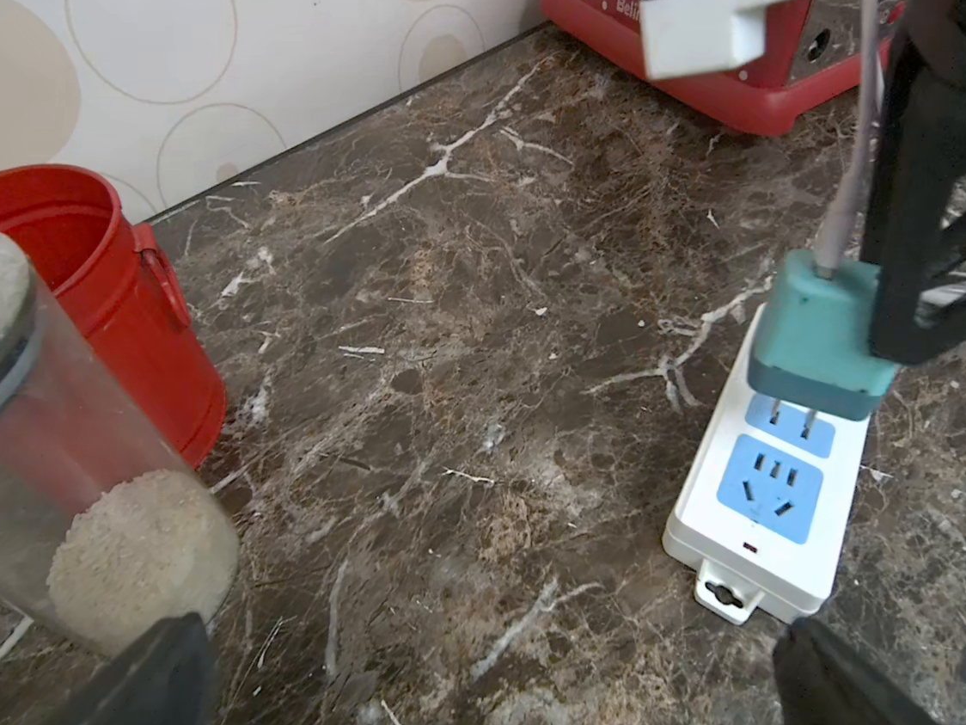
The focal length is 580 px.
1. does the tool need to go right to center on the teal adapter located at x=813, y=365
yes
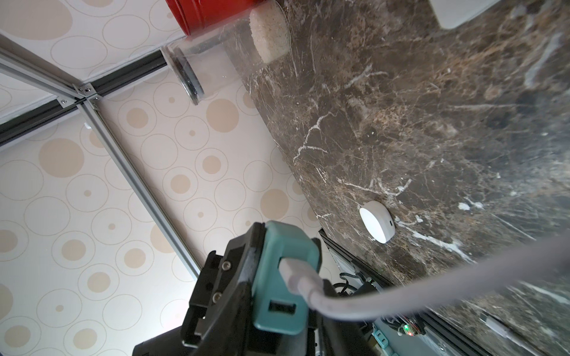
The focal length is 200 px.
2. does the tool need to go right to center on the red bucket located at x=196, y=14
no
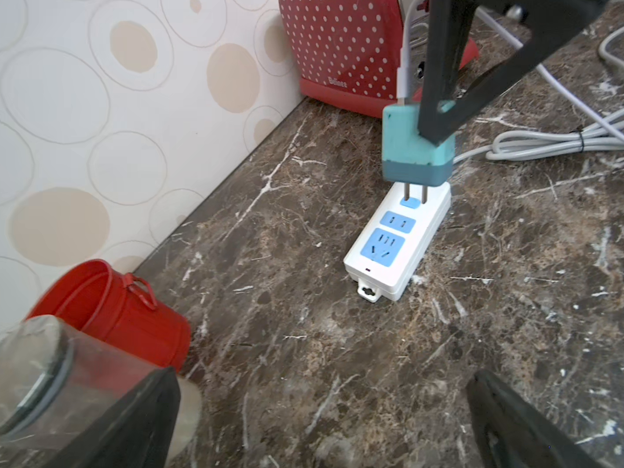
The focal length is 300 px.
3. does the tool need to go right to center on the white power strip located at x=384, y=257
yes
